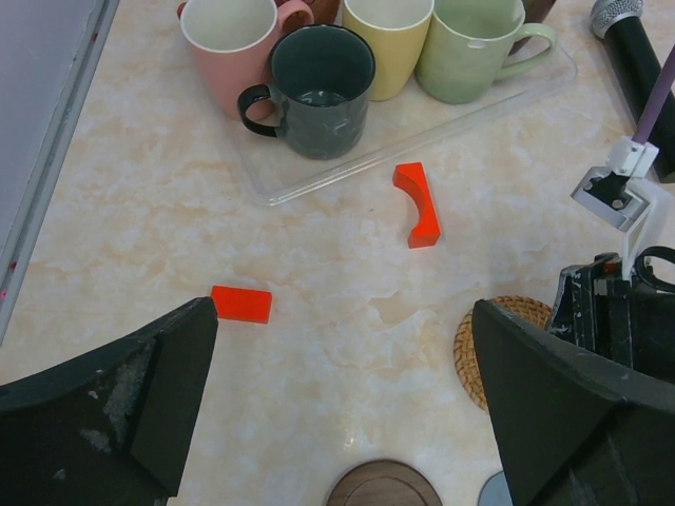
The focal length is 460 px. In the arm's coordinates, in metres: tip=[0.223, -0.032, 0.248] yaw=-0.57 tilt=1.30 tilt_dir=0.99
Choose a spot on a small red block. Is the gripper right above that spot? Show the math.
Small red block: at (242, 303)
Where the gripper would land: (332, 400)
Gap right in the picture ≈ -0.077 m
Gap up in the picture ≈ 0.075 m
Picture right, in the arm's axes = (cos(yaw), sin(yaw)) = (cos(-0.57), sin(-0.57)) = (0.842, -0.540)
Picture up, in the arm's axes = (-sin(yaw), cos(yaw)) = (0.540, 0.842)
Move = gap right × picture right + gap up × picture up = -0.077 × (0.842, -0.540) + 0.075 × (0.540, 0.842) = (-0.024, 0.105) m
New position = tip + move = (0.223, -0.032) + (-0.024, 0.105) = (0.199, 0.073) m
Distance to move = √((-0.024)² + 0.105²) = 0.108 m
Lined up (within 0.02 m)? 0.108 ≥ 0.02, so no
